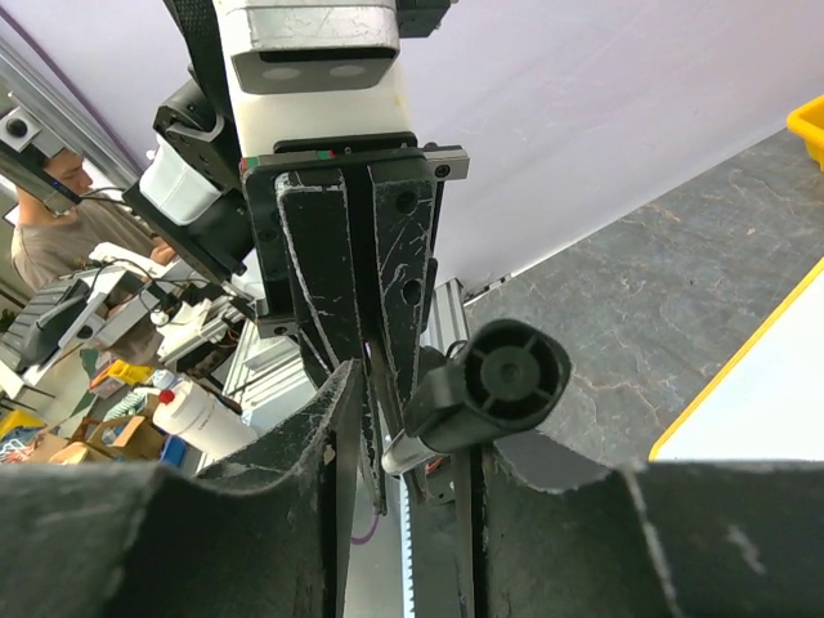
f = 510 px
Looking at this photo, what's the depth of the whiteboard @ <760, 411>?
about 36.9 cm
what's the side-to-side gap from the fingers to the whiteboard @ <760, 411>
26.4 cm to the right
